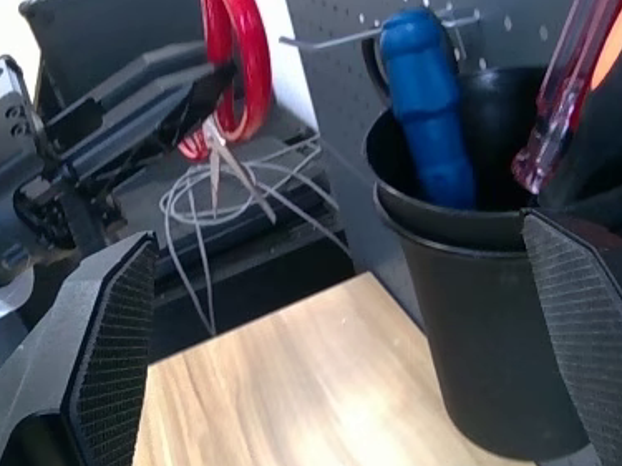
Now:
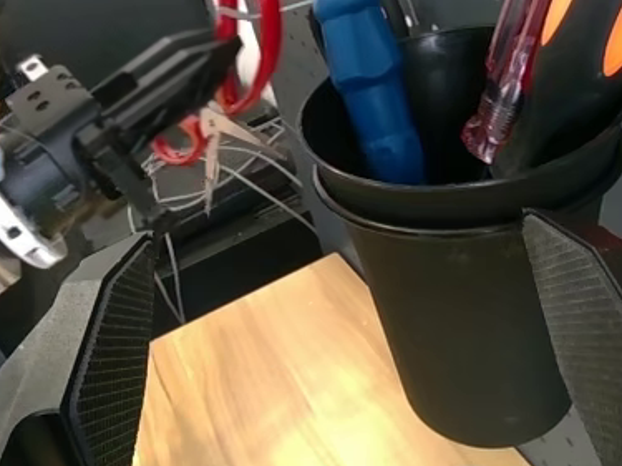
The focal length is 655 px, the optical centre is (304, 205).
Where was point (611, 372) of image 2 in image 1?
on the gripper
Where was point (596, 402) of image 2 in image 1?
on the gripper
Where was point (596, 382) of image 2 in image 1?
on the gripper
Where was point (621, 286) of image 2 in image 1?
on the gripper
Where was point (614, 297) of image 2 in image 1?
on the gripper
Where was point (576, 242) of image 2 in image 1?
on the gripper
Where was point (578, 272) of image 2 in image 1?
on the gripper
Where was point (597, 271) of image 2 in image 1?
on the gripper
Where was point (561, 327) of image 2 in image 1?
on the gripper
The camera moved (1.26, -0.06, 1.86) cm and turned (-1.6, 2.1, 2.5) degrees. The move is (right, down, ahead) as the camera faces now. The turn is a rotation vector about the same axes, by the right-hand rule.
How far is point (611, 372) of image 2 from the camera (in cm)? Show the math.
In image 1: it moves with the camera, so can't triangulate
Depth: about 9.7 cm
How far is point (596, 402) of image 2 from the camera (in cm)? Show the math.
In image 1: it moves with the camera, so can't triangulate
Depth: about 10.3 cm
